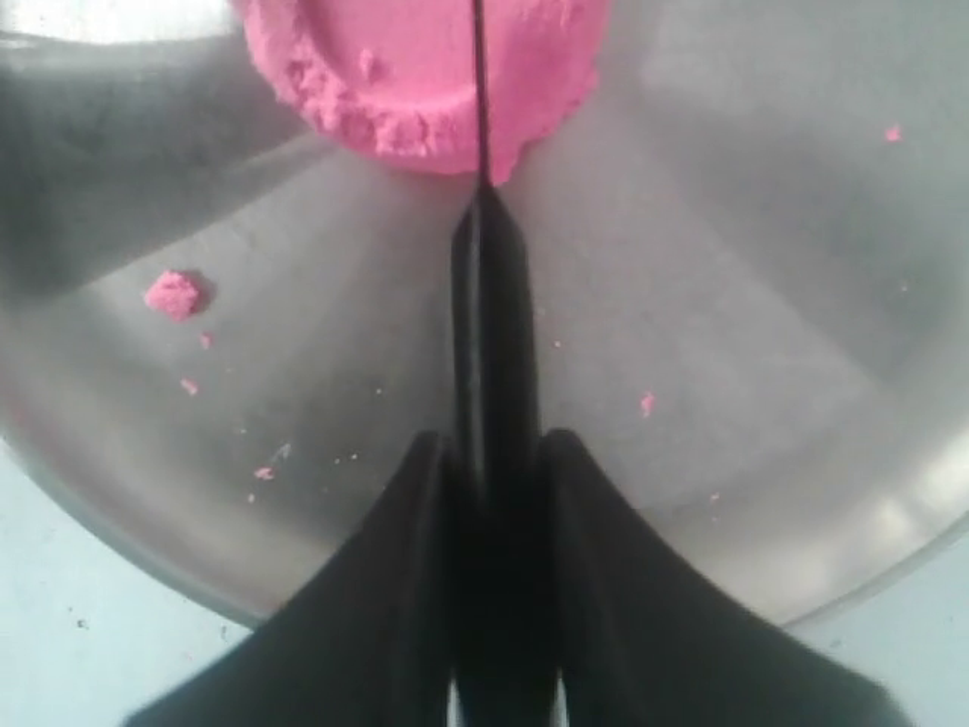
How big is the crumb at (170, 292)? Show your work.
Actual size: about 1.0 cm
Edge pixels: (156, 281), (194, 311)
Size in the image = sqrt((194 - 156)^2 + (311 - 281)^2) = 48 px
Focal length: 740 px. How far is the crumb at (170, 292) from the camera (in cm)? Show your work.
Distance = focal length * actual size / size in the image = 740 * 1.0 / 48 = 15.4 cm
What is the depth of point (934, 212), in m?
0.166
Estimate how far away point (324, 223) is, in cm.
15.9
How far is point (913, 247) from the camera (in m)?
0.165
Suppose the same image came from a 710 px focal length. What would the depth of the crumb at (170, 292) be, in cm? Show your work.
Distance = focal length * actual size / size in the image = 710 * 1.0 / 48 = 14.8 cm
